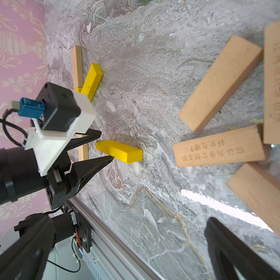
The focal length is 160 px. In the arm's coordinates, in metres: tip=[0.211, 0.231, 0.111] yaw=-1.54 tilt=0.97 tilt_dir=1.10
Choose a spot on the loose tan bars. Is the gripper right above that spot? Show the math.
Loose tan bars: pixel (217, 82)
Going straight down, the gripper lands at: (208, 188)
Gap right in the image ~ 0.013 m
Gap up in the image ~ 0.091 m
Image right, in the arm's axes = (cos(yaw), sin(yaw)) = (cos(-1.54), sin(-1.54)) = (0.031, -1.000)
Image up, in the arm's axes = (-sin(yaw), cos(yaw)) = (1.000, 0.031)
Move = gap right * image right + gap up * image up = 0.013 * (0.031, -1.000) + 0.091 * (1.000, 0.031) = (0.091, -0.010) m
New position = tip + move = (0.211, 0.231) + (0.091, -0.010) = (0.302, 0.221) m
Distance to move = sqrt(0.091**2 + (-0.010)**2) = 0.092 m
Lined up (within 0.02 m)? 0.092 >= 0.02, so no
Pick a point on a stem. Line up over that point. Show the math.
Stem: pixel (77, 64)
Going straight down, the gripper lands at: (208, 188)
Gap right in the image ~ -0.291 m
Gap up in the image ~ 0.190 m
Image right, in the arm's axes = (cos(yaw), sin(yaw)) = (cos(-1.54), sin(-1.54)) = (0.031, -1.000)
Image up, in the arm's axes = (-sin(yaw), cos(yaw)) = (1.000, 0.031)
Move = gap right * image right + gap up * image up = -0.291 * (0.031, -1.000) + 0.190 * (1.000, 0.031) = (0.181, 0.297) m
New position = tip + move = (0.211, 0.231) + (0.181, 0.297) = (0.392, 0.528) m
Distance to move = sqrt(0.181**2 + 0.297**2) = 0.348 m
Lined up before the move (within 0.02 m)? 0.348 >= 0.02, so no
